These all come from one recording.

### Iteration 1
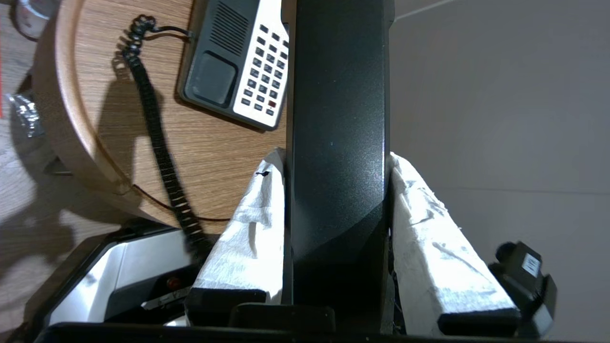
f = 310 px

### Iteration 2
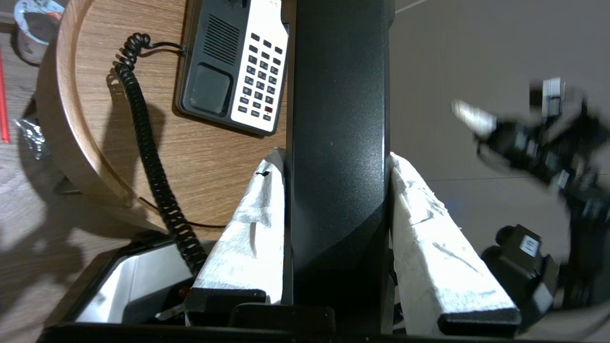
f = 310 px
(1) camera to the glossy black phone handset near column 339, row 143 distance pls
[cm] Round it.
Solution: 9 cm.
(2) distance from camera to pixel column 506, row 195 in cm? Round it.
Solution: 73 cm.
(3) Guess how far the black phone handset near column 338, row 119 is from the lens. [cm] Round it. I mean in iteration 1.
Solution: 12 cm.
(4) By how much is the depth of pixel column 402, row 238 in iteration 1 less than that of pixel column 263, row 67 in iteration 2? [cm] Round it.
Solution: 35 cm.
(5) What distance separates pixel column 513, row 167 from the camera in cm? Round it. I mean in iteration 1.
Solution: 71 cm.
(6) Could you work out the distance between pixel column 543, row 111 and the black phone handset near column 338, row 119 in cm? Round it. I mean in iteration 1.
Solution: 77 cm.
